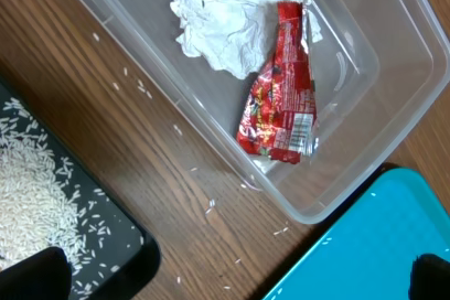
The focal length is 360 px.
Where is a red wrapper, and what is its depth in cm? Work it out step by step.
Position in the image: (278, 121)
Opposite edges: (271, 158), (302, 31)
Size in the image = √((302 − 271)² + (158 − 31)²) = 131 px
Actual size ≈ 10.8 cm
Depth = focal length × actual size ÷ size in the image = 360 × 10.8 ÷ 131 = 29.7 cm
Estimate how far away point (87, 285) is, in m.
0.292
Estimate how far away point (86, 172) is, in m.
0.284
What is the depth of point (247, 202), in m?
0.339
